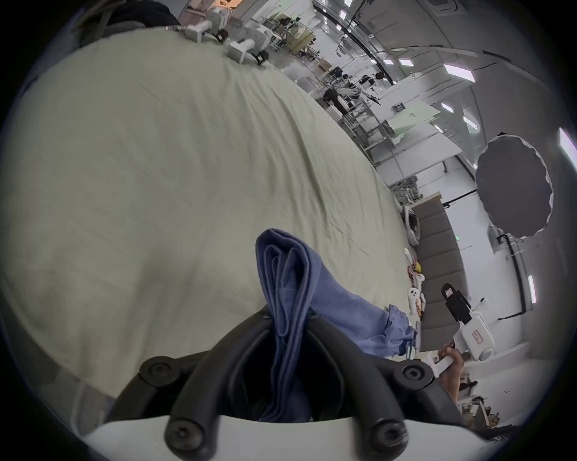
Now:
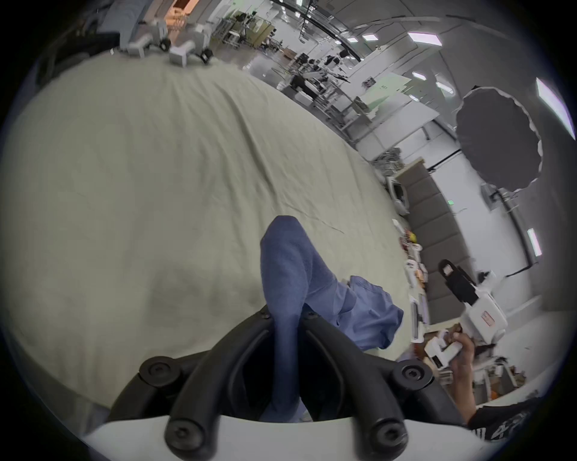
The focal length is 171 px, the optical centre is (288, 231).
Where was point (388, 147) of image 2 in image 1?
[407, 175]
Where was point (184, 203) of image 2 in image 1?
[257, 209]
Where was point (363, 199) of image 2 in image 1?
[384, 226]
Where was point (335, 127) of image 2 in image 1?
[360, 147]
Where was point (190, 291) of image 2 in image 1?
[259, 292]
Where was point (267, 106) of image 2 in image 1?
[315, 123]
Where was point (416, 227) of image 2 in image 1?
[423, 258]
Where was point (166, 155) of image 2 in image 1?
[239, 156]
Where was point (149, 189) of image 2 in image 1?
[225, 188]
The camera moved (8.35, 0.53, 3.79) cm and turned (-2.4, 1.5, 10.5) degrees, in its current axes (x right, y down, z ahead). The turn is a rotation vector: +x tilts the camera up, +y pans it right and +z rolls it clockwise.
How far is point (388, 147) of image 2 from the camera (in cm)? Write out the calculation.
Match in image 1: (407, 175)
Lens distortion: too large to triangulate
Depth by eye ≈ 232.3 cm
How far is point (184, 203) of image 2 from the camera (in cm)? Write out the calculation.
Match in image 1: (257, 209)
Lens distortion: too large to triangulate
Depth by eye ≈ 20.1 cm
